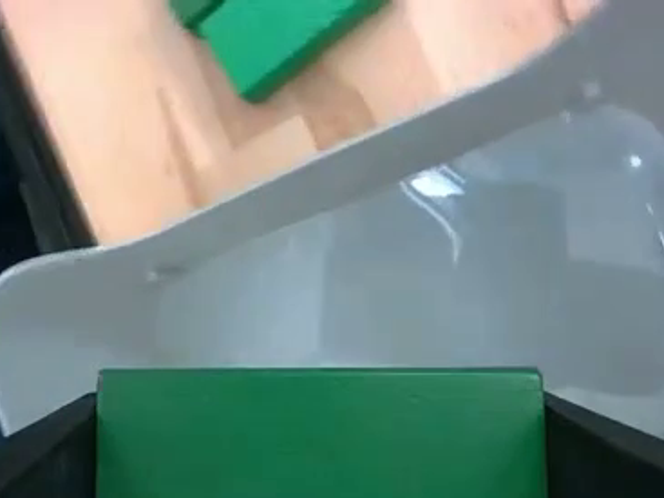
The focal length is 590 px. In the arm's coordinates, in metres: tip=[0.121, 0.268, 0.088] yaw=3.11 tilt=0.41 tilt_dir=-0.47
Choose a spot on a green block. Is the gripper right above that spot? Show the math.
Green block: pixel (319, 444)
Going straight down, the gripper lands at: (330, 422)
Offset right in the picture ≈ 0.000 m
Offset up in the picture ≈ -0.001 m
Picture right, in the arm's axes = (cos(yaw), sin(yaw)) = (cos(3.11), sin(3.11)) = (-1.000, 0.032)
Picture up, in the arm's axes = (-sin(yaw), cos(yaw)) = (-0.032, -1.000)
Move = offset right * picture right + offset up * picture up = 0.000 * (-1.000, 0.032) + (-0.001) * (-0.032, -1.000) = (0.000, 0.001) m
Goal = tip + move = (0.121, 0.268) + (0.000, 0.001) = (0.121, 0.269) m
Length of the move = sqrt(0.000^2 + 0.001^2) = 0.001 m
Lined up (within 0.02 m)? 0.001 < 0.02, so yes
